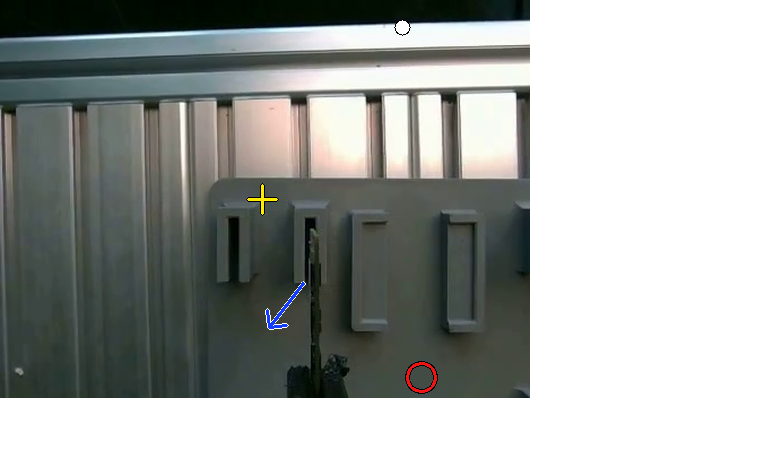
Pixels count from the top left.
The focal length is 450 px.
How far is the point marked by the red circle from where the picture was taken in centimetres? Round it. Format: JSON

{"estimate_cm": 23}

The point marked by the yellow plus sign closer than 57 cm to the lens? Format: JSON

{"estimate": true}

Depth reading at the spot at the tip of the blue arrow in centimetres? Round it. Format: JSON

{"estimate_cm": 23}

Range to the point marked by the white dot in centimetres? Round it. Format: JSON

{"estimate_cm": 23}

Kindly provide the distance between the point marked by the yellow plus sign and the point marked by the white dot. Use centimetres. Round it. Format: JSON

{"estimate_cm": 12}

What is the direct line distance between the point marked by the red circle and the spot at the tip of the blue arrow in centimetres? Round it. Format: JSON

{"estimate_cm": 8}

